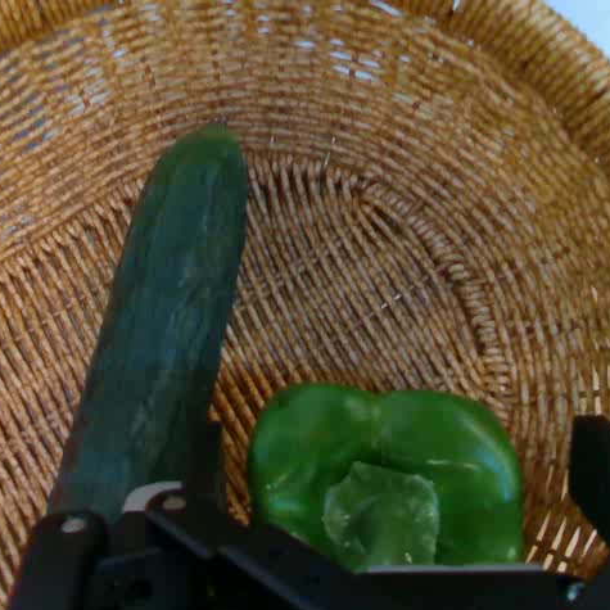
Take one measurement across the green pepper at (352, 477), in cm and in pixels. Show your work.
True size ≈ 6.4 cm
Opposite edges: (249, 477), (520, 477)
Size in the image = 520 − 249 = 271 px
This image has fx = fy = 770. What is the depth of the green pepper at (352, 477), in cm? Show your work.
Distance = focal length × true size ÷ size in the image = 770 × 6.4 ÷ 271 = 18.2 cm
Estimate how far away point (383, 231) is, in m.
0.271
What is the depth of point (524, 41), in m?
0.221
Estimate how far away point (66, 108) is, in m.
0.269
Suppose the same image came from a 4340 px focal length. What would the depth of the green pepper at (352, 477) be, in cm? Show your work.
Distance = focal length × true size ÷ size in the image = 4340 × 6.4 ÷ 271 = 102.5 cm
